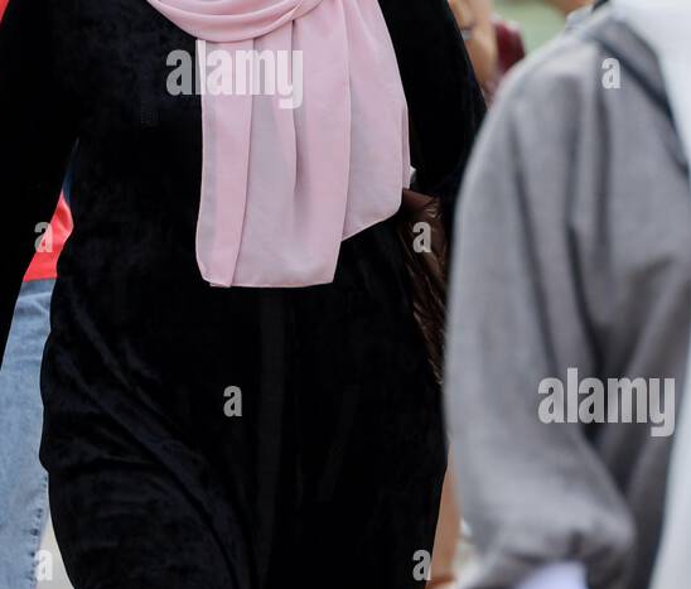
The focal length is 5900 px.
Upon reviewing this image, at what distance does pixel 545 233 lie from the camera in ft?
21.3

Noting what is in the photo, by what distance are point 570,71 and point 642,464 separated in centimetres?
45

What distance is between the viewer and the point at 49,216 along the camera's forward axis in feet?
31.3

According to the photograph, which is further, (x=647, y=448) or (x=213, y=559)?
(x=213, y=559)

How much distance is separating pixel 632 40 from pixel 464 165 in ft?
8.31

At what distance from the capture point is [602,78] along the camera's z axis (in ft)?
21.8

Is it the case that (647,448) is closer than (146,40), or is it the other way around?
(647,448)

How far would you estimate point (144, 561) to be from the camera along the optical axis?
27.5ft

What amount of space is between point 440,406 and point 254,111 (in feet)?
1.80

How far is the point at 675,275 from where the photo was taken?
6.45 m

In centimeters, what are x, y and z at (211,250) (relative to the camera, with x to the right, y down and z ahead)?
(-20, -6, 863)

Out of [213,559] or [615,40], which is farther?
[213,559]

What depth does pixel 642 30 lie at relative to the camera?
263 inches

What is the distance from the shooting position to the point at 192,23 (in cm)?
889

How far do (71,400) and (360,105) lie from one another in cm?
67

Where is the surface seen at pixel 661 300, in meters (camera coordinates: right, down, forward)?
(0.35, 0.01, 6.47)

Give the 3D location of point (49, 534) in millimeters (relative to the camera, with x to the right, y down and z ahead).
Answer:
(-904, 733, 18044)

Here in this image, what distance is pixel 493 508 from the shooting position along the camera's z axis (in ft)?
20.9

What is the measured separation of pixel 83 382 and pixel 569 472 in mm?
2404

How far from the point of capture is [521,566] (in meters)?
6.28

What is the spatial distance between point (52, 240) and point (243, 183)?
2661 millimetres
